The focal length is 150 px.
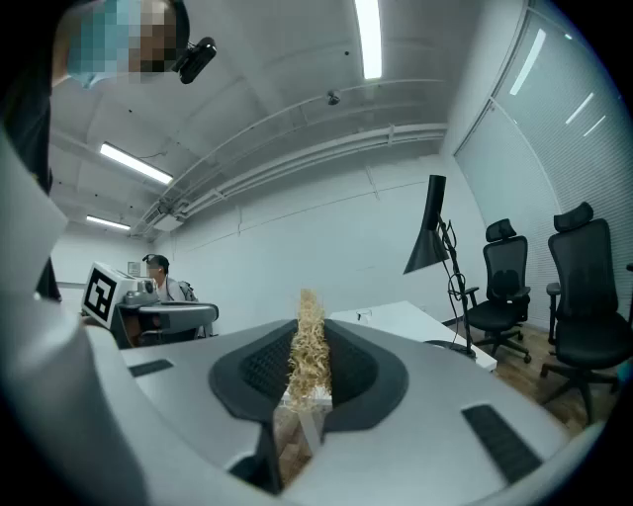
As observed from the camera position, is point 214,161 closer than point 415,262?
No

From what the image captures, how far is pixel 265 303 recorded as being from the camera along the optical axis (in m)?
2.317

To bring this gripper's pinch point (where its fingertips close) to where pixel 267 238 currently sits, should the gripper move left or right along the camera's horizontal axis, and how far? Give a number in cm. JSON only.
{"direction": "left", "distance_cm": 80.1}

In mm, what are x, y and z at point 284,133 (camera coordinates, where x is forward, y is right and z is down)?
(1937, -475, -1780)

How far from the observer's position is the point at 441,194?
1.016 ft

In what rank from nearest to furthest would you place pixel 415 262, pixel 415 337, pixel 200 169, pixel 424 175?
1. pixel 415 262
2. pixel 415 337
3. pixel 424 175
4. pixel 200 169

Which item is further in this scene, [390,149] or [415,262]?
[390,149]

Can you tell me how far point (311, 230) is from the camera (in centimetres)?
227.3

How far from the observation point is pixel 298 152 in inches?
72.37

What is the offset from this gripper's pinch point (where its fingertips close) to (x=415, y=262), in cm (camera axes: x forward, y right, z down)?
(27.3, 29.6, -1.5)

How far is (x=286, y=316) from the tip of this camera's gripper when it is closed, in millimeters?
2371

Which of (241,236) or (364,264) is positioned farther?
(241,236)

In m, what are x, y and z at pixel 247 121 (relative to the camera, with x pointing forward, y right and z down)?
(1.460, -0.864, -1.646)

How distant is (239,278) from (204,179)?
2034 mm

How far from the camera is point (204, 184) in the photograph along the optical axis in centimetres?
249.3

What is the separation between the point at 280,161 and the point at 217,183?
150.2cm

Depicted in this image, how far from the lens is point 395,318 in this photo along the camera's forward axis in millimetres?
763

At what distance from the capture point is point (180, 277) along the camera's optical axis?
3.049 meters

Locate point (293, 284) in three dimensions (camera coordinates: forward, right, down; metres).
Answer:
(2.236, -0.337, 0.538)

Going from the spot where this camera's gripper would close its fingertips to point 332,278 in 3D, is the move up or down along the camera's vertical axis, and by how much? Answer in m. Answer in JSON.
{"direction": "down", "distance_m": 0.364}

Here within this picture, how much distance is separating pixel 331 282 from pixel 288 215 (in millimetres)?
1272

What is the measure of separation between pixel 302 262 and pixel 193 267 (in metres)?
2.762

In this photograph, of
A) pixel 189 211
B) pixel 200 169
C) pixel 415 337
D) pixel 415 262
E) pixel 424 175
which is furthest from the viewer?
pixel 189 211

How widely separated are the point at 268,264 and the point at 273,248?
0.901 feet

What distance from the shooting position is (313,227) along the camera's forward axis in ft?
7.454

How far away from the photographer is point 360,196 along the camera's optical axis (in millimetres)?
2152

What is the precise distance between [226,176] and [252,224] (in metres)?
1.096
